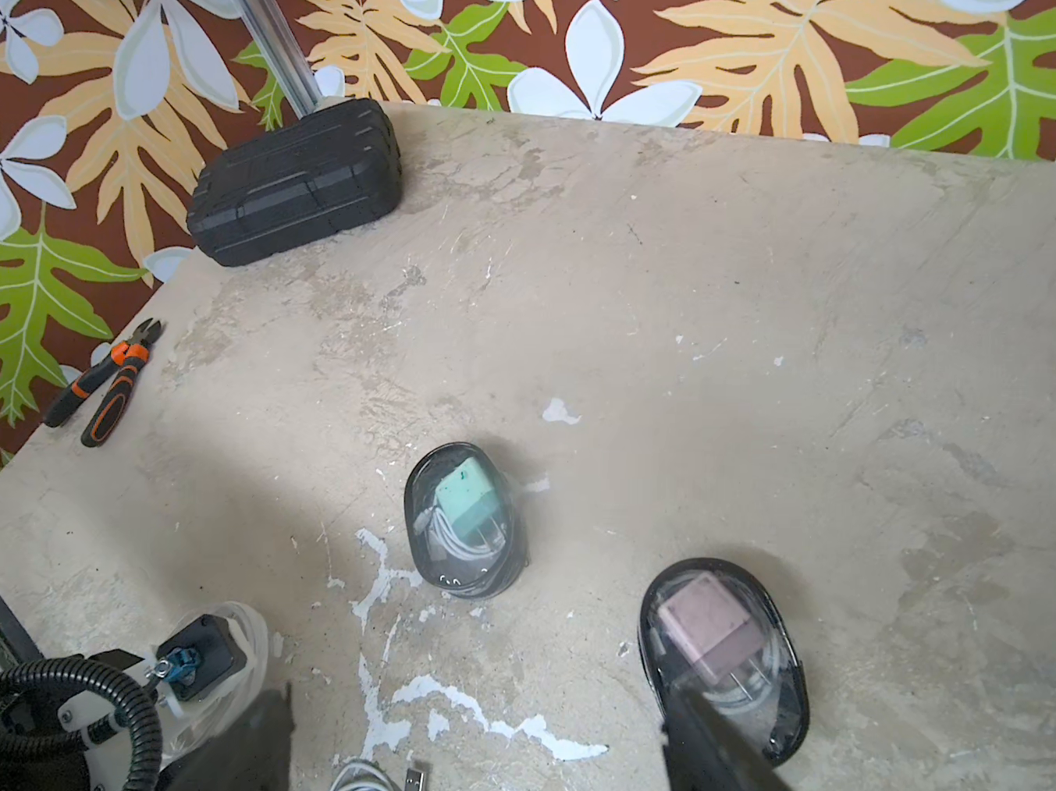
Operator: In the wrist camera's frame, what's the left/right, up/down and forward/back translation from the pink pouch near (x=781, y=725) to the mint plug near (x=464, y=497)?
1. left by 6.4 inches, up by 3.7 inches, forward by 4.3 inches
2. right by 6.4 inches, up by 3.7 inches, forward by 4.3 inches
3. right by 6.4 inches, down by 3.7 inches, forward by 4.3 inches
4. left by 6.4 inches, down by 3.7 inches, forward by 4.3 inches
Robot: 1.
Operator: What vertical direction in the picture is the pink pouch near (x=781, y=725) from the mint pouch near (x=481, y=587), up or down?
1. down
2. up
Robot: 1.
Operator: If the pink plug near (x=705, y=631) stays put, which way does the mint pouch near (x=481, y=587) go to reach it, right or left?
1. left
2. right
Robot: 2.
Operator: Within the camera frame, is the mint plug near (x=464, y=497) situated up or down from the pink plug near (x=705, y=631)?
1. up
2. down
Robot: 1.
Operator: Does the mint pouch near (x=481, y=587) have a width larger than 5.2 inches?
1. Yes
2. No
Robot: 2.
